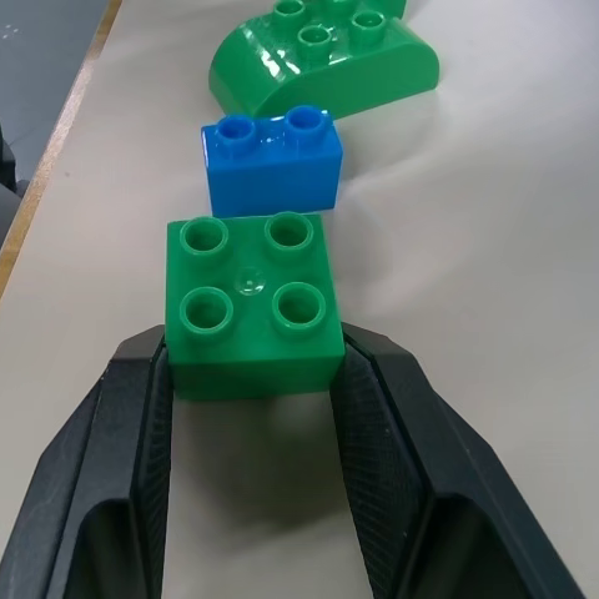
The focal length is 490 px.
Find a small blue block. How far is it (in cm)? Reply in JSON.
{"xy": [270, 159], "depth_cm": 11.2}
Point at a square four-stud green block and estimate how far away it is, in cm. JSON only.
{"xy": [252, 307], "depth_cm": 8.6}
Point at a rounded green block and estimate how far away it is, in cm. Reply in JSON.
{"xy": [327, 56], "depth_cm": 12.9}
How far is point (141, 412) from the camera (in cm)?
6.6
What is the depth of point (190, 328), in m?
0.08
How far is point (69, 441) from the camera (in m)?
0.07
